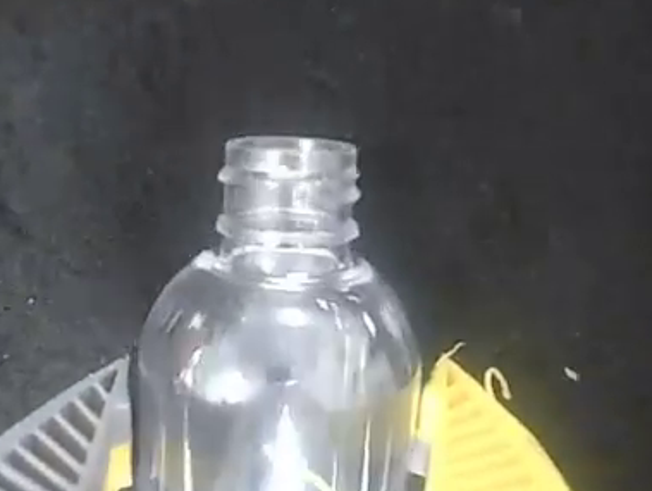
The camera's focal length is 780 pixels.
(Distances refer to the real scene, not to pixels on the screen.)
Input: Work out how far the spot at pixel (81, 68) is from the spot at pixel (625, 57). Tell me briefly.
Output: Around 3.3 in, point to point.
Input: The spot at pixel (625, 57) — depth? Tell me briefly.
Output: It's 5.1 in away.
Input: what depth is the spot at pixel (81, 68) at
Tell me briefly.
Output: I'd estimate 4.8 in.
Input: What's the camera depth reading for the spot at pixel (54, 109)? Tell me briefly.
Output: It's roughly 4.9 in from the lens.
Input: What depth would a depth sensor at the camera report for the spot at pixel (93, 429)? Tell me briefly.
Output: 4.2 in from the camera.
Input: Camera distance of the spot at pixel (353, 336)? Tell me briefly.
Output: The depth is 4.3 in.
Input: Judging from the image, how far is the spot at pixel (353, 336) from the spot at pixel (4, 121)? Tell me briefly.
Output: It's about 2.6 in.
